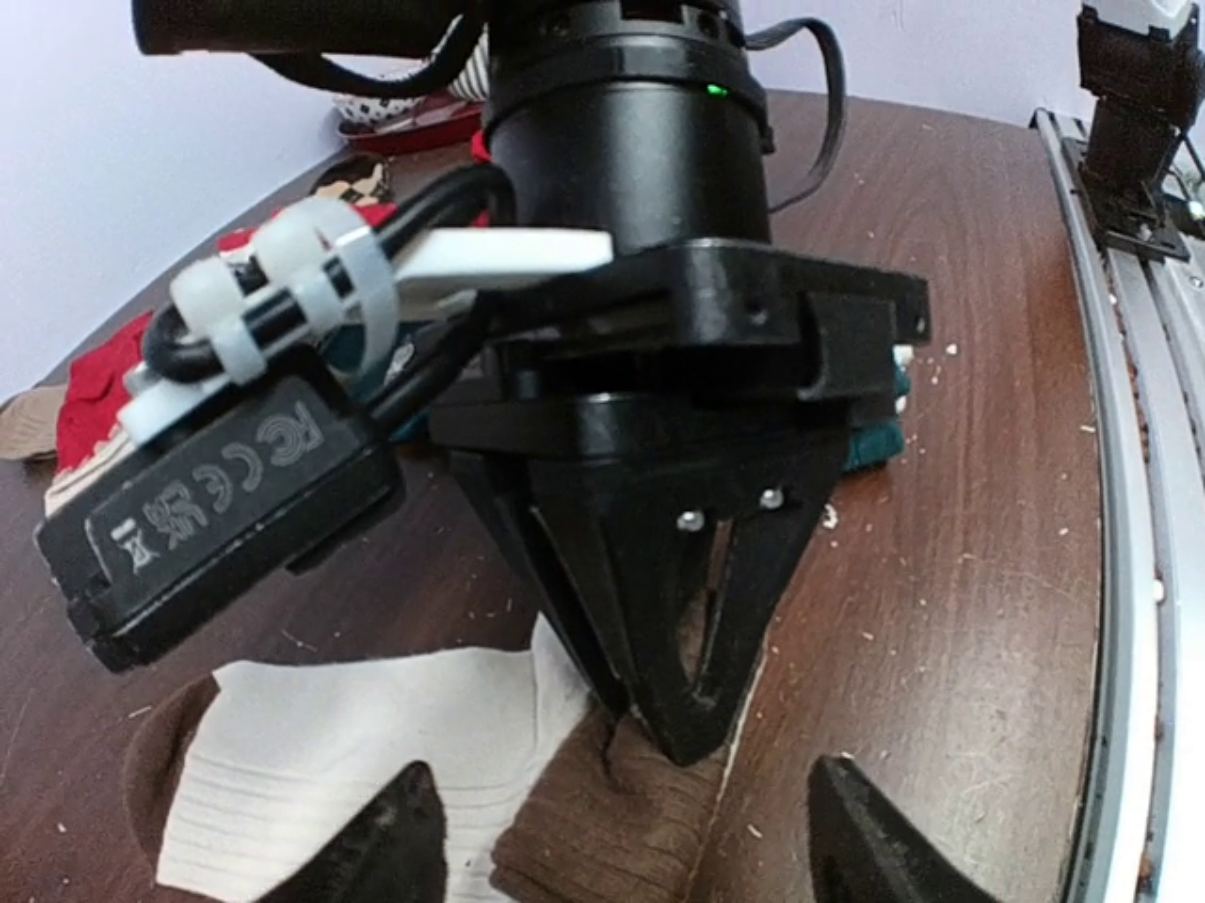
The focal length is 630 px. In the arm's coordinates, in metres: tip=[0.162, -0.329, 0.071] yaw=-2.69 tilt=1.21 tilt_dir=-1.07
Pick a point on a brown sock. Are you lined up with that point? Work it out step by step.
Brown sock: pixel (612, 826)
Spot straight below the gripper: (646, 830)
Gap right in the image ≈ -0.007 m
Gap up in the image ≈ 0.001 m
Image right, in the arm's axes = (cos(yaw), sin(yaw)) = (cos(-2.69), sin(-2.69)) = (-0.900, -0.436)
Image up, in the arm's axes = (-sin(yaw), cos(yaw)) = (0.436, -0.900)
Move = gap right × image right + gap up × image up = -0.007 × (-0.900, -0.436) + 0.001 × (0.436, -0.900) = (0.007, 0.002) m
Goal = tip + move = (0.162, -0.329) + (0.007, 0.002) = (0.169, -0.327) m
Length of the move = √(0.007² + 0.002²) = 0.007 m
Lined up (within 0.02 m)? 0.007 < 0.02, so yes
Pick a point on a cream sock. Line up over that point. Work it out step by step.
Cream sock: pixel (294, 747)
Spot straight below the gripper: (646, 830)
Gap right in the image ≈ -0.109 m
Gap up in the image ≈ 0.024 m
Image right, in the arm's axes = (cos(yaw), sin(yaw)) = (cos(-2.69), sin(-2.69)) = (-0.900, -0.436)
Image up, in the arm's axes = (-sin(yaw), cos(yaw)) = (0.436, -0.900)
Move = gap right × image right + gap up × image up = -0.109 × (-0.900, -0.436) + 0.024 × (0.436, -0.900) = (0.109, 0.026) m
Goal = tip + move = (0.162, -0.329) + (0.109, 0.026) = (0.271, -0.303) m
Length of the move = √(0.109² + 0.026²) = 0.112 m
Lined up before moving (within 0.02 m)? 0.112 ≥ 0.02, so no
